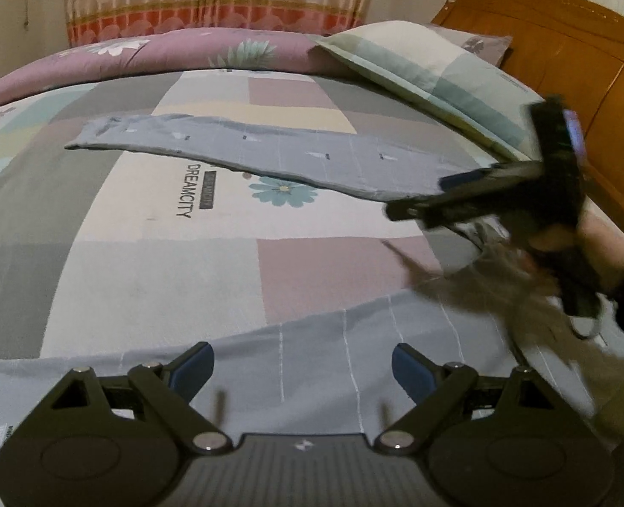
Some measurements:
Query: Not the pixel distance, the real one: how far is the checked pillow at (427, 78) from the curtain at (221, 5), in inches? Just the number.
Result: 75.9
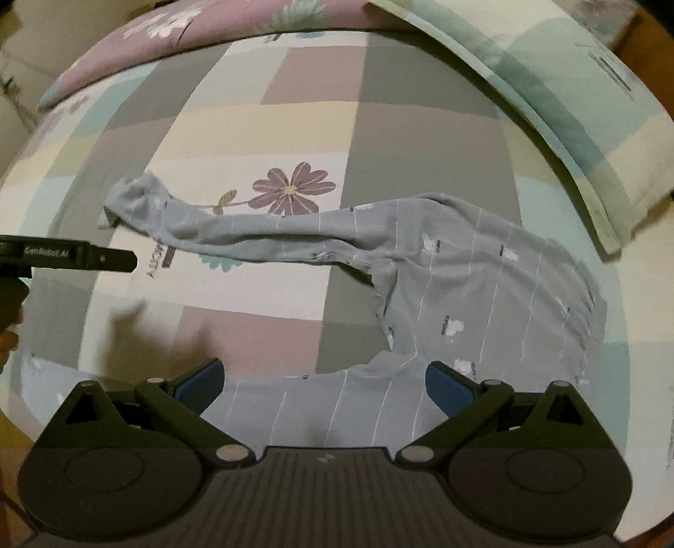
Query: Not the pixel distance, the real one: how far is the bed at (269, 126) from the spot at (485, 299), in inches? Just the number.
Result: 15.6
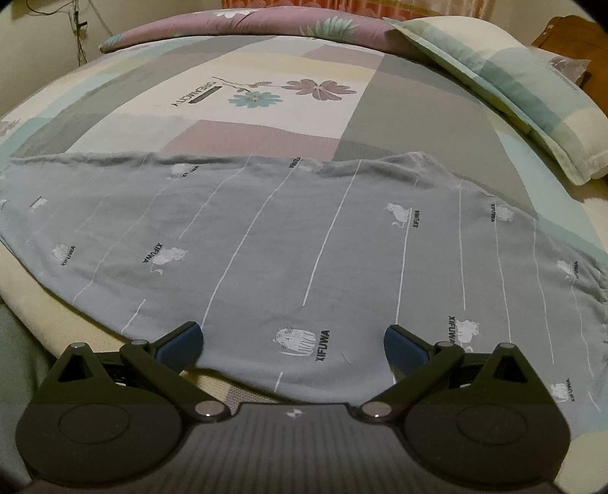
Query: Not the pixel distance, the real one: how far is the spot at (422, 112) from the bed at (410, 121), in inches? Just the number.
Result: 2.4
